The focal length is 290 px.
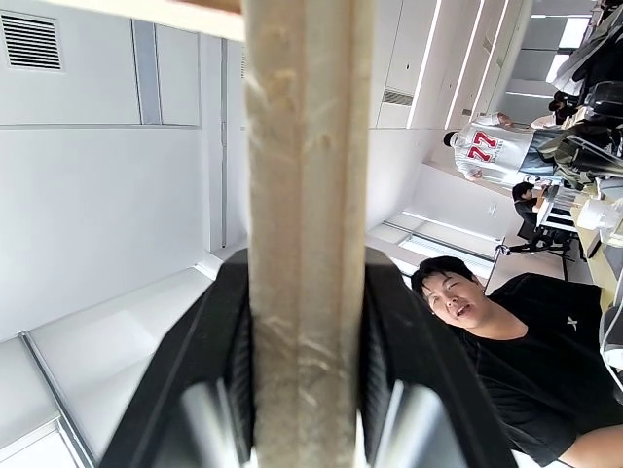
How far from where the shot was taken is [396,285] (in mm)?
67

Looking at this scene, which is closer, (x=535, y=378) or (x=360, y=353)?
(x=360, y=353)

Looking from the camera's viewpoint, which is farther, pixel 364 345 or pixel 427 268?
pixel 427 268

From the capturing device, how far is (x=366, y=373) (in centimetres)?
6.5

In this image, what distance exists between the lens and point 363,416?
6.8 centimetres

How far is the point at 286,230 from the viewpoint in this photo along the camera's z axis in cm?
6.1

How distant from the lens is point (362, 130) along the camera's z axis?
2.38 inches

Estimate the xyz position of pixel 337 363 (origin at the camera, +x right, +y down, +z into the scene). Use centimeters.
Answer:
(0.6, 2.7, 6.5)

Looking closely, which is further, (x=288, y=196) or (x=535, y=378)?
(x=535, y=378)

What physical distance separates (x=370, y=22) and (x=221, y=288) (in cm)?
6.4

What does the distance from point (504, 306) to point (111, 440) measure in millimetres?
1188

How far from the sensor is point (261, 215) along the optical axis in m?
0.061

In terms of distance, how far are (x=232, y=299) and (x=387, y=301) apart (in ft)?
0.110

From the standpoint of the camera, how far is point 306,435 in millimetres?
69

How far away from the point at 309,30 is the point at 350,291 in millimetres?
53

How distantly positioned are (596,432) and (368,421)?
3.496 feet

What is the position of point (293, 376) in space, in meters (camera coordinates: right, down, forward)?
(-0.004, 0.030, 0.066)

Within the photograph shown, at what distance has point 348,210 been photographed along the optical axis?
60mm

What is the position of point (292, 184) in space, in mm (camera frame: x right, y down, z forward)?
(-4, -12, 60)

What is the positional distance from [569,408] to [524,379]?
0.370 feet

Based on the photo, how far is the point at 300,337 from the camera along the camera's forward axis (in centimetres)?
6.4
